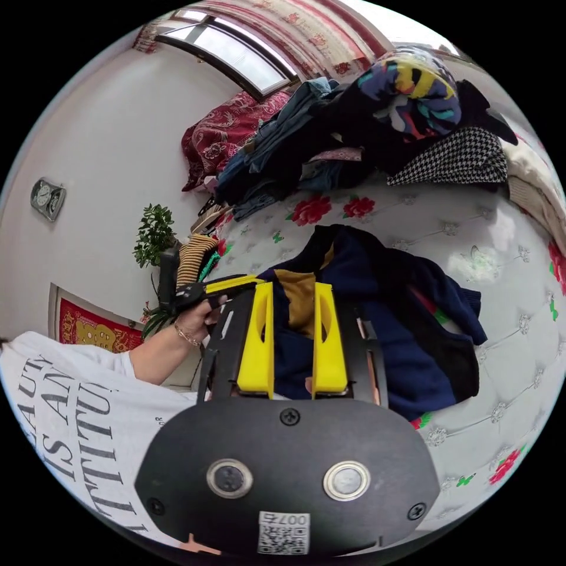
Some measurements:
Can you tell how far pixel [298, 219] is from the camera? Reply in plain English.
Estimated at 0.516m.
Could you estimate how far pixel [145, 201] is from the camera? Reply in plain English.
Depth: 1.028m.
Work out which of pixel [293, 210] and pixel [415, 273] is closer to the camera. Reply in plain English.
Pixel [415, 273] is the nearer one.
